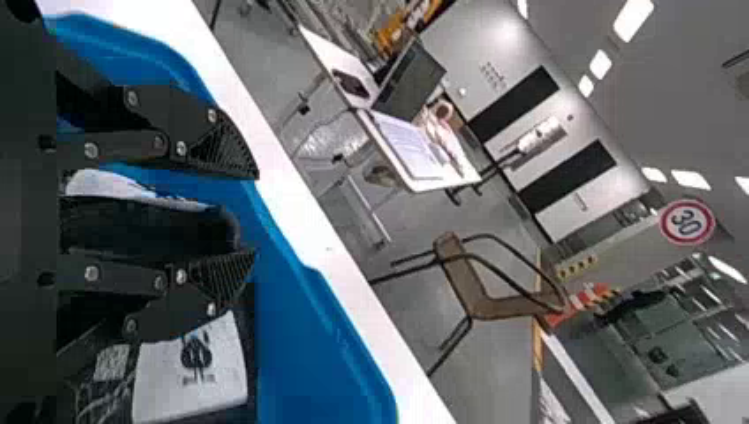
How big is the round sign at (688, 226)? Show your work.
Actual size ≈ 45.6 cm
Edges: (688, 200), (688, 244)
Size in pixels = 244 − 200 = 44 px
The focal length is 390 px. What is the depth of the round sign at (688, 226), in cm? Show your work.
Depth = focal length × actual size / size in pixels = 390 × 45.6 / 44 = 404.2 cm
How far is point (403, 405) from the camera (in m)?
0.389
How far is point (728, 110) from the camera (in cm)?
381.5
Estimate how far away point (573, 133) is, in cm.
857.1
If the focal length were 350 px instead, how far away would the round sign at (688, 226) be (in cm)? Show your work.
Depth = focal length × actual size / size in pixels = 350 × 45.6 / 44 = 362.7 cm
